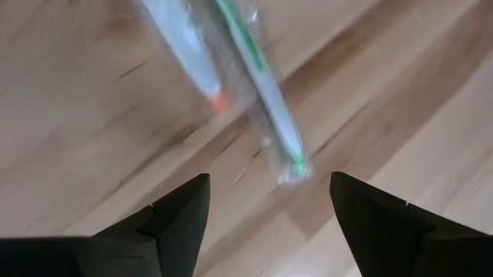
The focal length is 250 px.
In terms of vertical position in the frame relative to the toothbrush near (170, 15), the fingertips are further down.
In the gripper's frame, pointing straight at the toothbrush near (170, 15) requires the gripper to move up.
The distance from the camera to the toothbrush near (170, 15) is 10.3 centimeters.
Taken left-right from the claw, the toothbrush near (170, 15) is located 4.4 centimeters left.
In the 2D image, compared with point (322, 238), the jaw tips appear higher.
